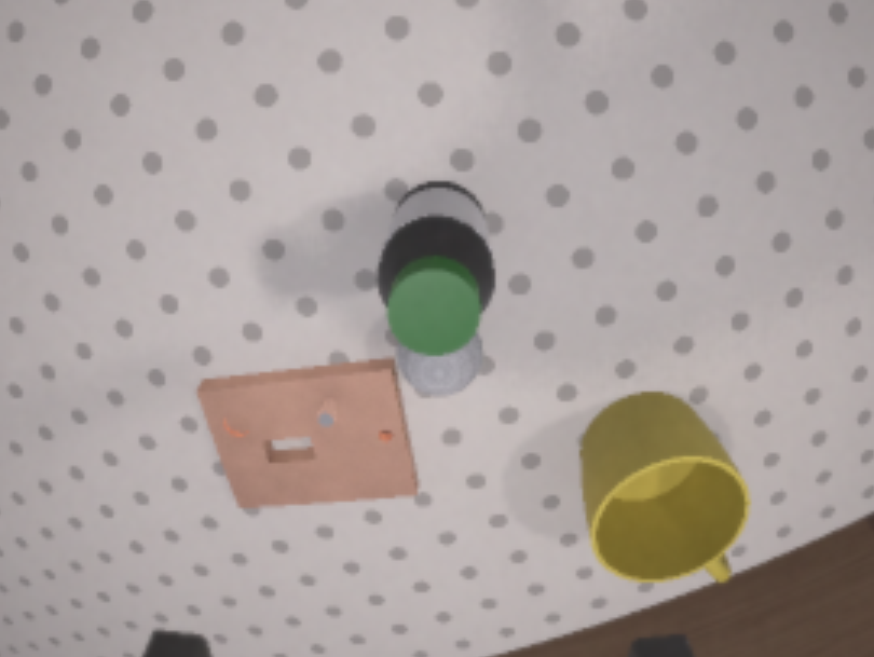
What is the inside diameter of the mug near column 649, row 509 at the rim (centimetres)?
7.4 cm
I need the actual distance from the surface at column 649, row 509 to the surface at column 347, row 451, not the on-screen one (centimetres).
16.9 cm
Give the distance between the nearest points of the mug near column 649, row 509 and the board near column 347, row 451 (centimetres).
8.8 cm
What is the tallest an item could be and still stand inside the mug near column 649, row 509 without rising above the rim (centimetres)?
5.9 cm
